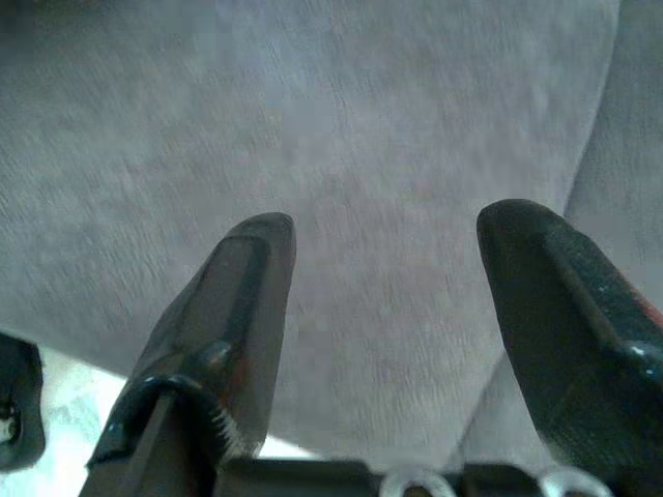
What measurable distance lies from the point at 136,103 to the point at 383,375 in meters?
0.218

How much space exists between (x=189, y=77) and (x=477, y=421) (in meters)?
0.289

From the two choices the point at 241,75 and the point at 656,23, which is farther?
the point at 656,23

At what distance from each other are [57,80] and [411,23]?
21.2 cm

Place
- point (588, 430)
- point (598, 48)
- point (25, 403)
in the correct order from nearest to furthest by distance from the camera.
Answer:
point (588, 430) < point (598, 48) < point (25, 403)

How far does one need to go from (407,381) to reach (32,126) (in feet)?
0.866

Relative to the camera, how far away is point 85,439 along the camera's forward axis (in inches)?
24.52

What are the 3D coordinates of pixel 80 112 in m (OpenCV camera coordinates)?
(-0.136, -0.068, 0.227)

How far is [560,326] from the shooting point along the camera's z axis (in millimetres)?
65

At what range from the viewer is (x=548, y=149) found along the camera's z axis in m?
0.293

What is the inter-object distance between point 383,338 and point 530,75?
0.210 metres

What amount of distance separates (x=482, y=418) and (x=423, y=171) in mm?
176

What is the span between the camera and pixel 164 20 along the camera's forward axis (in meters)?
0.236

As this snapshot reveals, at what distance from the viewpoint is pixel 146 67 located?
232 millimetres

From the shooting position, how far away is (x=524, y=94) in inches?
11.33

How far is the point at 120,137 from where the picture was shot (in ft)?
0.750

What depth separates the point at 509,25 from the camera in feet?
0.959

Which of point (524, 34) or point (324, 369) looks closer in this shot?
point (324, 369)

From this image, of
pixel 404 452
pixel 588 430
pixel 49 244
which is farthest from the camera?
pixel 404 452

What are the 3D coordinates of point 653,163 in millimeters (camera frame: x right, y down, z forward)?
(243, -56, 312)

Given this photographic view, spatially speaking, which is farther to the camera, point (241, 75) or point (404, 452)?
point (404, 452)

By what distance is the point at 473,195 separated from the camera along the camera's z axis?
10.55 inches

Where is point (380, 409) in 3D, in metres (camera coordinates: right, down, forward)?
(0.033, 0.113, 0.273)
